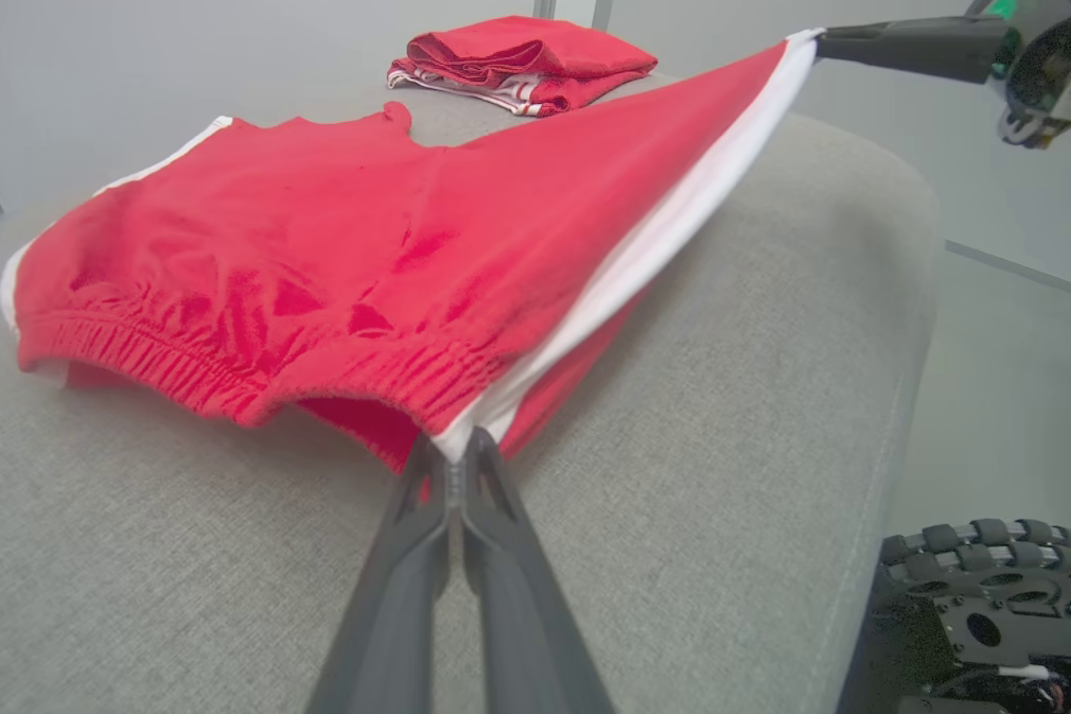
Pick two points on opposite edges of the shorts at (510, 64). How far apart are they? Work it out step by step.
Real size ≈ 21.4 cm
Endpoints: (406, 53), (638, 78)
Apparent size = √((638 − 406)² + (78 − 53)²) = 233 px
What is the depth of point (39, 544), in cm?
16.0
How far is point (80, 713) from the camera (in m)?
0.13
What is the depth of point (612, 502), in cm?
18.8
